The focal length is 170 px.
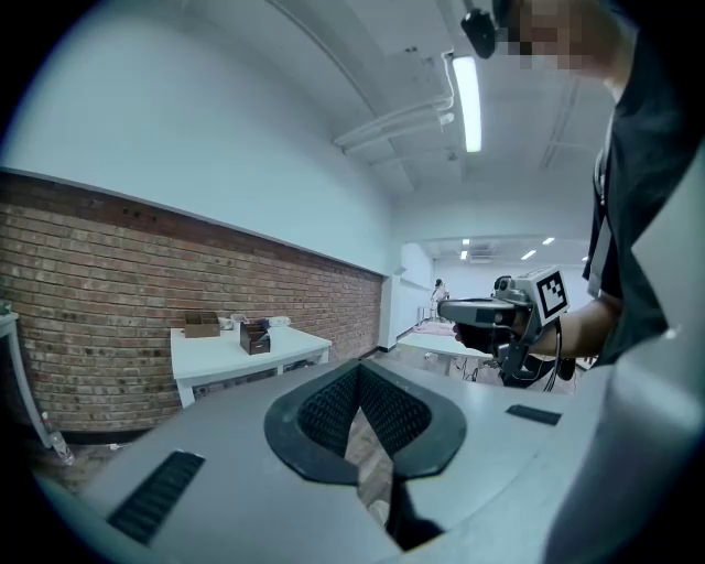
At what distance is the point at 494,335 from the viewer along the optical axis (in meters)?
0.208

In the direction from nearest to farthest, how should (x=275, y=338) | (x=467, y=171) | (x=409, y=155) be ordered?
(x=275, y=338) → (x=409, y=155) → (x=467, y=171)

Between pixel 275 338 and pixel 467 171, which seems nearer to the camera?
pixel 275 338

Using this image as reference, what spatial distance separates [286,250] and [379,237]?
1609 mm

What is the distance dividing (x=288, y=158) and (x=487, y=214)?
281.7 cm

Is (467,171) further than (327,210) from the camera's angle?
Yes

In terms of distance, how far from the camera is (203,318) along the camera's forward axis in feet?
2.359

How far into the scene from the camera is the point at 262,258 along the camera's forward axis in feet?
3.888

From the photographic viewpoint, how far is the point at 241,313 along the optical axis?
104.6cm

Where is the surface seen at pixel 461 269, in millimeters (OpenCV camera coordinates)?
(3729, -372, 5219)

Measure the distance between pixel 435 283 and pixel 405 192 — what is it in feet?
11.319

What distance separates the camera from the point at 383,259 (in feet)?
8.848

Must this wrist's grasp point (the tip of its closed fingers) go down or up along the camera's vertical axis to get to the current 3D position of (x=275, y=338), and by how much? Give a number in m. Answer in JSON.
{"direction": "down", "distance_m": 0.297}

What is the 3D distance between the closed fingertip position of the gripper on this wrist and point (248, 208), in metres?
1.218

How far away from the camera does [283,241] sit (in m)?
1.226

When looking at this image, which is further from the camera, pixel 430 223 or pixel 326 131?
pixel 430 223

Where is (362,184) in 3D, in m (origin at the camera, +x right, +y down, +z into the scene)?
(0.126, -1.349, 2.155)

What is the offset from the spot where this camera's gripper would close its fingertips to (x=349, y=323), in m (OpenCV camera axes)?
(-0.064, 0.520, 2.043)

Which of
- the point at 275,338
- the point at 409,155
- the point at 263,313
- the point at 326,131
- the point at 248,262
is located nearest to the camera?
the point at 275,338

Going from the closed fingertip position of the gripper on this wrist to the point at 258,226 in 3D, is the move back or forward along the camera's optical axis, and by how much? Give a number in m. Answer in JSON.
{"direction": "forward", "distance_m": 0.910}

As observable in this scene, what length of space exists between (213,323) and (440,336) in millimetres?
1580

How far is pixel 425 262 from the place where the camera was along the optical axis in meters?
5.434

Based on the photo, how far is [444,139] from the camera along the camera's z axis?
161.6 centimetres

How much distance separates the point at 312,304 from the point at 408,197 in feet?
8.760

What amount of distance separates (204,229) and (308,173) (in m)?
1.016

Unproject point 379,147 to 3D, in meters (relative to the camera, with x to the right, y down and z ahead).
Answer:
(0.354, -1.854, 1.942)

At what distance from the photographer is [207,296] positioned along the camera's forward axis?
33.61 inches
